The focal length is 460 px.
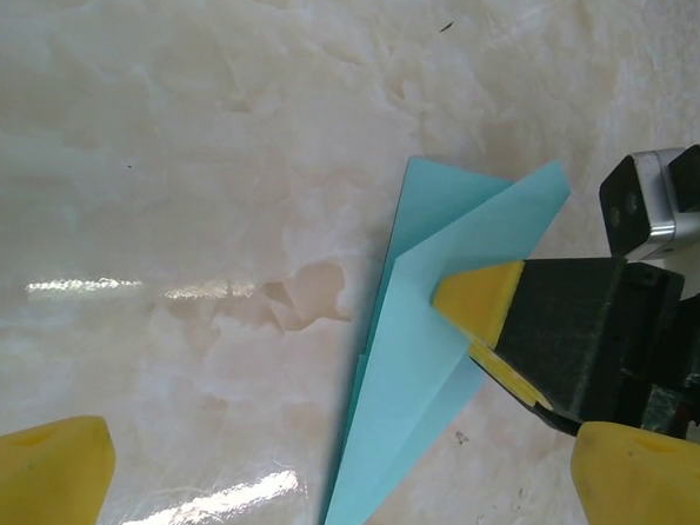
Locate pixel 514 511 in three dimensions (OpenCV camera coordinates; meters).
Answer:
(0.102, 0.154, 0.283)

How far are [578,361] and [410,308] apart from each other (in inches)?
2.82

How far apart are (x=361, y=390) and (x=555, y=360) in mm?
79

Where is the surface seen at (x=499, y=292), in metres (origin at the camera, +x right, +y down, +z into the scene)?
(0.053, 0.011, 0.166)

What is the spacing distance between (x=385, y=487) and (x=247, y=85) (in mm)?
183

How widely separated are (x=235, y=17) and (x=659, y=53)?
46.6 cm

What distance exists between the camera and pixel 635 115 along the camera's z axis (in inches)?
16.56

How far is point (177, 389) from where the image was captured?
0.155 metres

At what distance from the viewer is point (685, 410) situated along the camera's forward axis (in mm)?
139

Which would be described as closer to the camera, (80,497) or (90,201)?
(80,497)

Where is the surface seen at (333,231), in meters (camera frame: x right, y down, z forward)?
(-0.007, -0.013, 0.198)

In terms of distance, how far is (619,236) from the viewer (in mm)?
198

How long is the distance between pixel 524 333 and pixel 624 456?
0.083 m

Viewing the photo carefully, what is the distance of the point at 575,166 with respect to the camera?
0.343 metres

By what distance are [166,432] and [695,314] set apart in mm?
173

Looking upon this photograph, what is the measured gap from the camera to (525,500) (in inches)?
11.47

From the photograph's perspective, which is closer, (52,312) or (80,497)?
(80,497)

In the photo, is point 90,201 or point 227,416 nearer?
point 90,201

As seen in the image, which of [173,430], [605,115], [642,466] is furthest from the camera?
[605,115]

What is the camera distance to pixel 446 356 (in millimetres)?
208

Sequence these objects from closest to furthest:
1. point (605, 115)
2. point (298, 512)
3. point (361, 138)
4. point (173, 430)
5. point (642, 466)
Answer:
point (642, 466)
point (173, 430)
point (298, 512)
point (361, 138)
point (605, 115)

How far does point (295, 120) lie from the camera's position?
0.614ft

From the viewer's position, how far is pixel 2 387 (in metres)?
0.124
